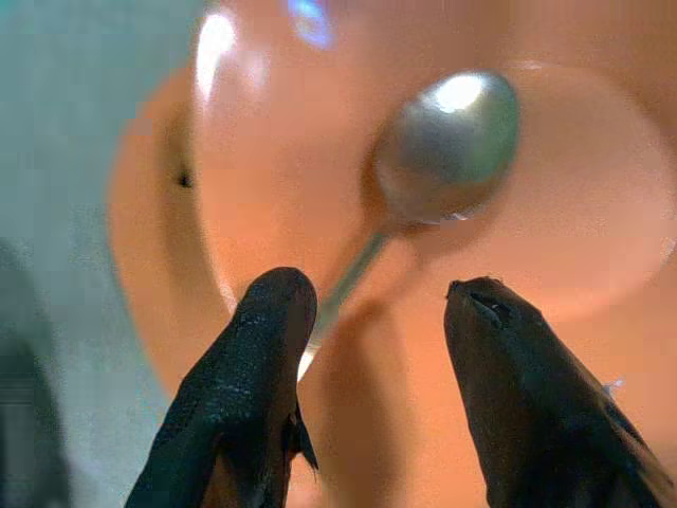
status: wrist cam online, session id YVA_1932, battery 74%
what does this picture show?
A gripper with two dark fingers over an orange dish that has a metal spoon in it.
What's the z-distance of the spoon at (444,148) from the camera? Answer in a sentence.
The spoon at (444,148) sits about 14.5 cm away.
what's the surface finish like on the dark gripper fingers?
They look wrinkled and uneven, with ragged bits sticking out.
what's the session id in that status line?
The session id is YVA_1932.
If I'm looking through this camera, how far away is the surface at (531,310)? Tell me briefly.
Roughly 7.9 cm from the viewpoint.
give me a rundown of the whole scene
A metal spoon is lying in a shiny orange dish, with its handle running down toward the left gripper finger. Two dark gripper fingers come in from the bottom of the view. A grey-green surface shows on the left, with a dark shadowy area in the lower corner.
